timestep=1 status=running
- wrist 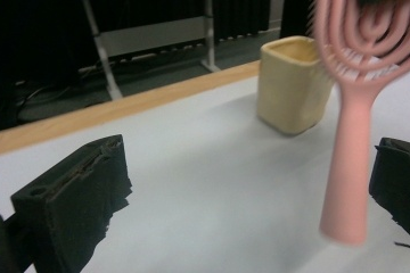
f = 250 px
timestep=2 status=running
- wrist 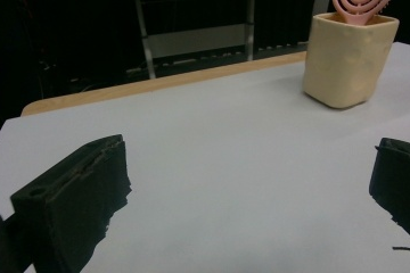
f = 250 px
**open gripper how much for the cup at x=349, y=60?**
~0.10 m.

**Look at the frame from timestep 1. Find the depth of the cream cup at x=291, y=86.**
~0.30 m.

